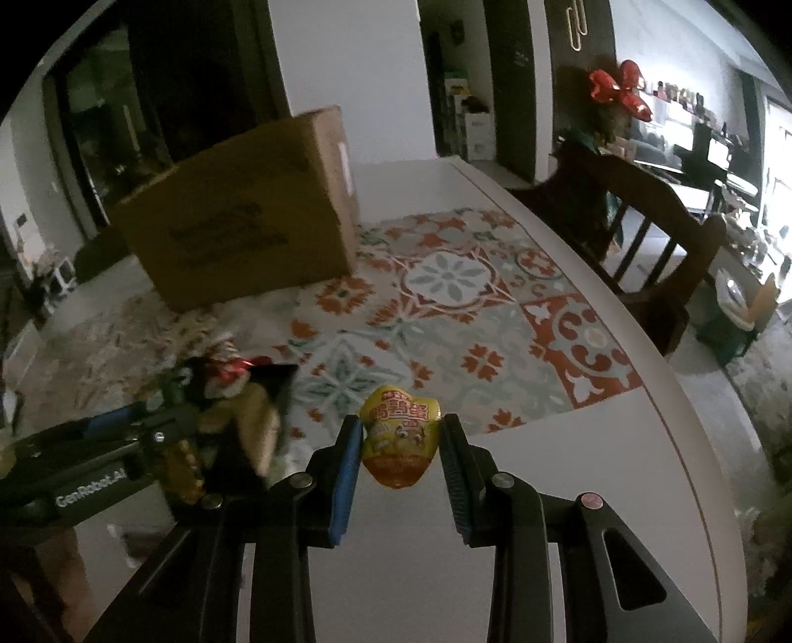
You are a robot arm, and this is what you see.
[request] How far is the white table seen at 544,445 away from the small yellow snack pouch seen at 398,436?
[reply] 9.0 centimetres
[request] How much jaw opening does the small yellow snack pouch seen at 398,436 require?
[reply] 2.9 centimetres
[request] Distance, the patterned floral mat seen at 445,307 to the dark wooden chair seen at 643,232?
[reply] 34.8 centimetres
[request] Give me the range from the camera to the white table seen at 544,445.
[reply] 14.5 centimetres
